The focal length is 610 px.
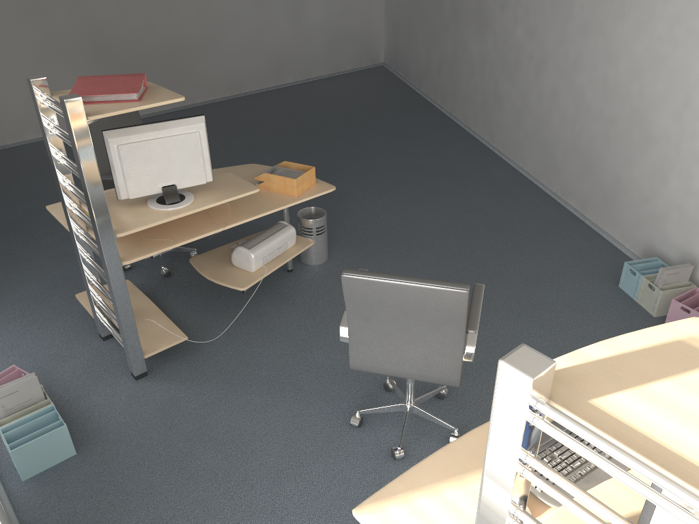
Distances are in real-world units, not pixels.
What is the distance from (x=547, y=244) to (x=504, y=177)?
132 centimetres

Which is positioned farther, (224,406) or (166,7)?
(166,7)

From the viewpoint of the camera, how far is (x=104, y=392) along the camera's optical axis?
10.8 feet

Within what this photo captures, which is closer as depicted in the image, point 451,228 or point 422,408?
point 422,408

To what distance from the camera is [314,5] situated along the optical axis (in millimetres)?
8523

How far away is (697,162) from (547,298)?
1225 mm

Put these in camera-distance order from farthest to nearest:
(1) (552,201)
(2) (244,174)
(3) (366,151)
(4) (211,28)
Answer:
(4) (211,28)
(3) (366,151)
(1) (552,201)
(2) (244,174)

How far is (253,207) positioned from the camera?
3551 mm

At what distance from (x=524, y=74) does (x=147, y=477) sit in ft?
15.3

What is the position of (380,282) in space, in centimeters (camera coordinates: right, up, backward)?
(12, -8, -228)

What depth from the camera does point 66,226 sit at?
338 cm

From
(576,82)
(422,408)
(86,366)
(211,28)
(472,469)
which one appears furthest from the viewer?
(211,28)

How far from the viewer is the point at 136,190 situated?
316 centimetres

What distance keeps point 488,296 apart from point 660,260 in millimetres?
1167

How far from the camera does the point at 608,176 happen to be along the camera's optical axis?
4.60 meters

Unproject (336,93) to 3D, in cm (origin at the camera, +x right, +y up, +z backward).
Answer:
(-18, 233, -836)

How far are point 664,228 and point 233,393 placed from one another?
9.92 feet

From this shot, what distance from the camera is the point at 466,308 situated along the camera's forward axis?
2.27 metres

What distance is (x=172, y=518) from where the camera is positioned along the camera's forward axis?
8.53 feet

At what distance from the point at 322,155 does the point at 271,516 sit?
4.30 metres

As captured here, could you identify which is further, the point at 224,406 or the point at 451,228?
the point at 451,228

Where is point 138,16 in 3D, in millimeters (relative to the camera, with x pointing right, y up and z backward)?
(-2444, 2856, -7026)

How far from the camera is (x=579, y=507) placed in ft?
3.60
